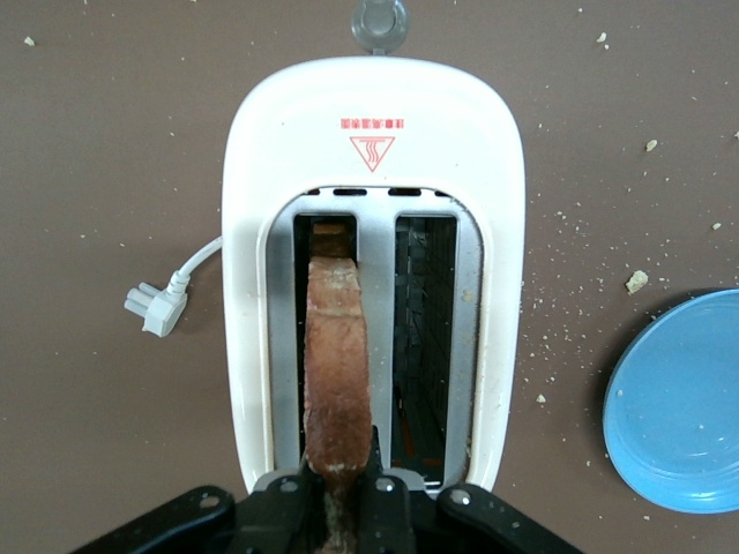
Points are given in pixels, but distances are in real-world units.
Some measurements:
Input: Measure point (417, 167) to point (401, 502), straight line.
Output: Approx. 11.9 cm
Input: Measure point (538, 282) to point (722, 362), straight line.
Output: Approx. 17.2 cm
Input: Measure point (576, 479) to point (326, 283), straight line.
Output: Approx. 35.5 cm
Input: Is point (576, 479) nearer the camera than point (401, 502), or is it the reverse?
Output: Point (401, 502)
